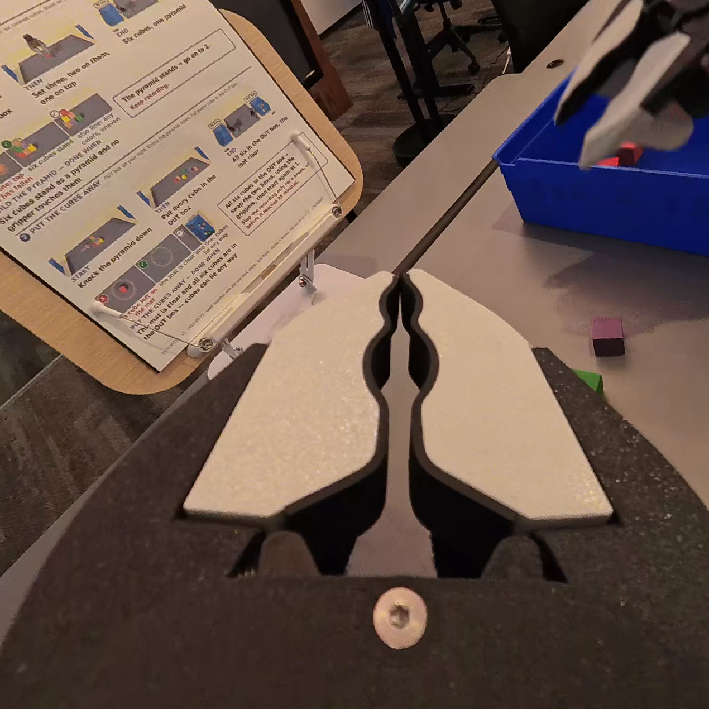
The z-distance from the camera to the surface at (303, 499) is 7cm.
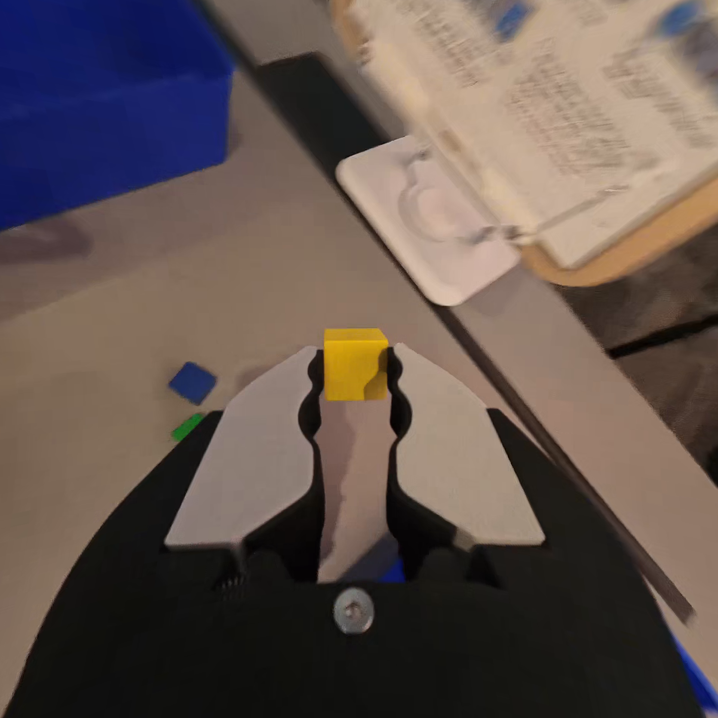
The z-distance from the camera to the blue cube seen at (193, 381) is 28cm.
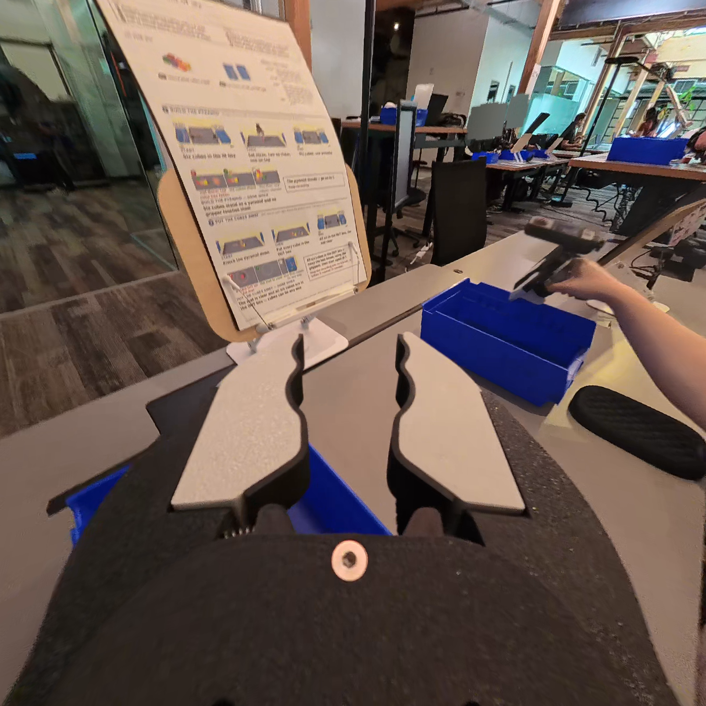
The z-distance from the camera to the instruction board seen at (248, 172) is 42cm.
